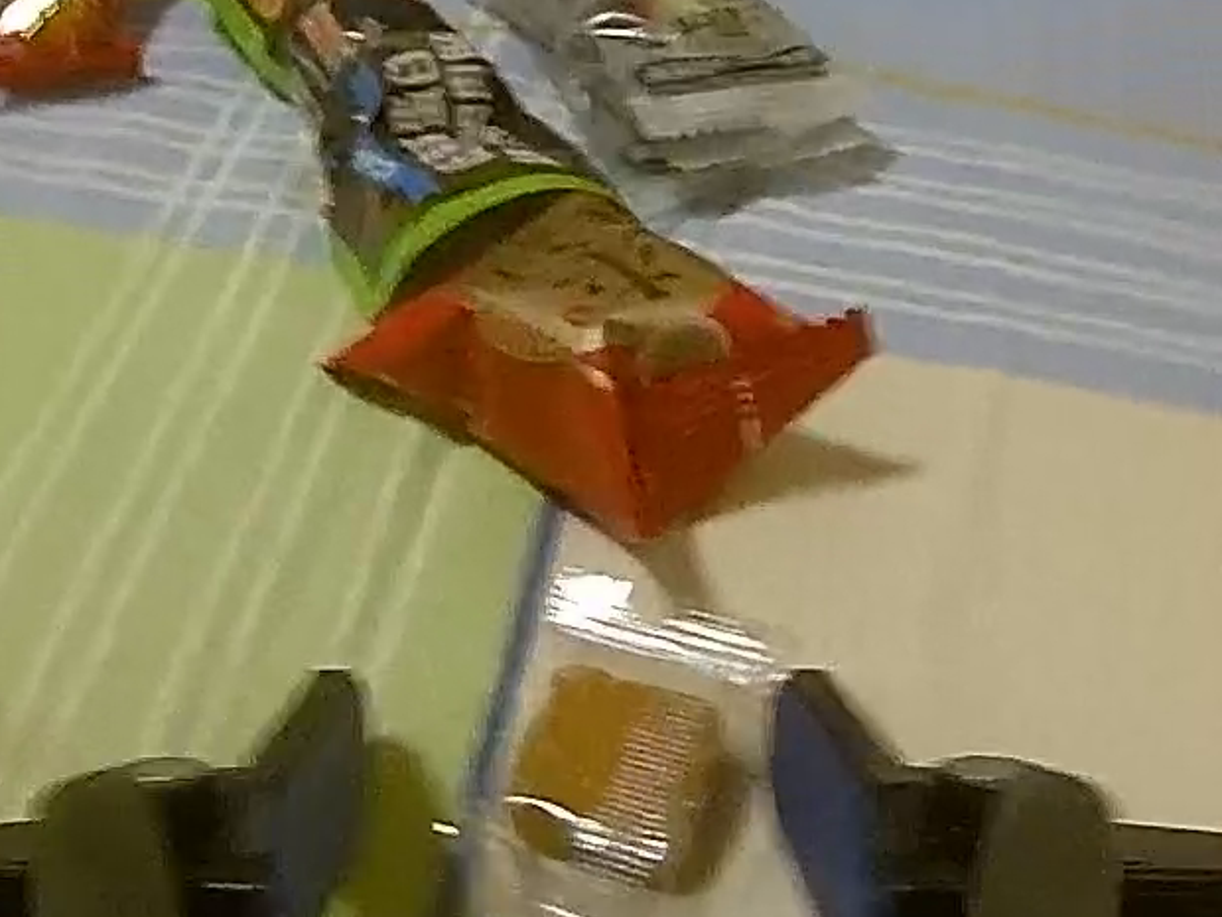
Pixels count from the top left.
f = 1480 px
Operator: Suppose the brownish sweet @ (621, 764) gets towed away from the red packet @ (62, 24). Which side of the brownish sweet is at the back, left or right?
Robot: Left
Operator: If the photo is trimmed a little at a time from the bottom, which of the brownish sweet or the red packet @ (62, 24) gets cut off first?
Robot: The brownish sweet
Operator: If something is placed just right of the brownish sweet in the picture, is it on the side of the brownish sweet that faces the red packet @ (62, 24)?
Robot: No
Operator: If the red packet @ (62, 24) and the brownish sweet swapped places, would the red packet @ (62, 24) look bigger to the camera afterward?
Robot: Yes
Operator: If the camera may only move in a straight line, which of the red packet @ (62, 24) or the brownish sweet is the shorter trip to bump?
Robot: The brownish sweet
